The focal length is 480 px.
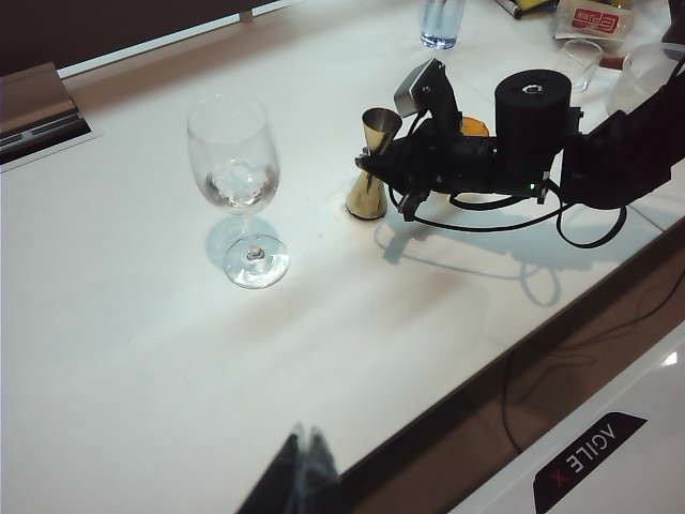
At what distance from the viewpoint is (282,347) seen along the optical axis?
0.501 m

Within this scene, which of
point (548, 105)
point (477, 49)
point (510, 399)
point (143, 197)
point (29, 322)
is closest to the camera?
point (548, 105)

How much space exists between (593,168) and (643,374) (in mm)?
210

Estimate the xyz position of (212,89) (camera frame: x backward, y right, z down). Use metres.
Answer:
(-0.740, -0.211, -0.256)

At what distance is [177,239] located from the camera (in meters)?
0.576

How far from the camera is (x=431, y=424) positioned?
92.4 cm

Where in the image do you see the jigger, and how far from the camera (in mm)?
(366, 198), 588 mm

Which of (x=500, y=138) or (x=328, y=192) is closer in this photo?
(x=500, y=138)

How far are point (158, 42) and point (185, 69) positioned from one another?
0.073 meters

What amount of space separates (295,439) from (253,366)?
85 mm

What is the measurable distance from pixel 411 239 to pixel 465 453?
1.666 feet

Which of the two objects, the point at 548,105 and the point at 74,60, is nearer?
the point at 548,105

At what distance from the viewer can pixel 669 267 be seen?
1.159 metres

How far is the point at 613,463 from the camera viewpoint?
423 mm

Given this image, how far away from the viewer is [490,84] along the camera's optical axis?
773 millimetres

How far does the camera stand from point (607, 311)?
109.1 cm

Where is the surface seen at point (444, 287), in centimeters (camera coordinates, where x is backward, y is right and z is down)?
(-55.0, 10.5, 3.3)

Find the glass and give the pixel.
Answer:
[237,170]

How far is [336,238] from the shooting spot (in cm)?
58.6
